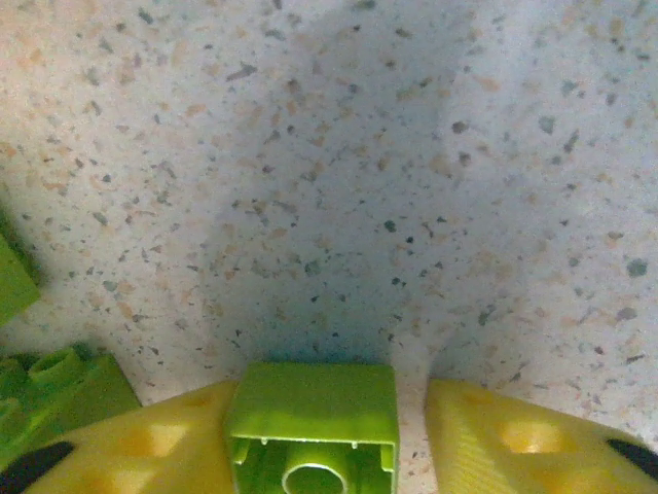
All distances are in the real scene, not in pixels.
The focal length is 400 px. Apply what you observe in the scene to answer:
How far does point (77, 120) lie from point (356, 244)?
5.7 centimetres

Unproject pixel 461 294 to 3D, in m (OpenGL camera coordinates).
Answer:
(0.026, -0.009, -0.081)

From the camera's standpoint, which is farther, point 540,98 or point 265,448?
point 265,448

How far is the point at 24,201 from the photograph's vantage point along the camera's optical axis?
0.268ft

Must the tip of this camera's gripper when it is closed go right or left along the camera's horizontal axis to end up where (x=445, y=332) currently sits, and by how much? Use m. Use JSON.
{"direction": "right", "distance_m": 0.023}

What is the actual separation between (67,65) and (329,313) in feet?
0.220

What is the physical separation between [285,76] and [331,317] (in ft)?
0.158

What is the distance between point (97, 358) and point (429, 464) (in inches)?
3.40

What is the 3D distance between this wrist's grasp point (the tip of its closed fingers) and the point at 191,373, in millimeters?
35

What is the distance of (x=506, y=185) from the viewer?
71mm

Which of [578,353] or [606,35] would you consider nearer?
[606,35]

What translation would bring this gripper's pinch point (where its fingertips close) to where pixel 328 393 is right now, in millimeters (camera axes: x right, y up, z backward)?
(-2, 6, 13)

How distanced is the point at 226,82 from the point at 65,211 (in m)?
0.044

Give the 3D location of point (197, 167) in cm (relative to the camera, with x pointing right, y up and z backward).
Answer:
(-2.5, 1.6, -7.5)

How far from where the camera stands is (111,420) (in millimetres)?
70

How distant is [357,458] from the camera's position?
3.34 inches

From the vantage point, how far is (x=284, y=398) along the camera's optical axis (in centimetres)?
7.9

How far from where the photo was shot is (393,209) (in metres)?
0.075

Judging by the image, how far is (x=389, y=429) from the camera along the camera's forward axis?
72 millimetres

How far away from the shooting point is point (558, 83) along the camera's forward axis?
0.210ft

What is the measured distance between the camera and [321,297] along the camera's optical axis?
0.277ft

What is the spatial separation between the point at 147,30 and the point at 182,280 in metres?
0.047

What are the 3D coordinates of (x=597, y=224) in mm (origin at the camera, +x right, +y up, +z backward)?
(49, 5, -73)
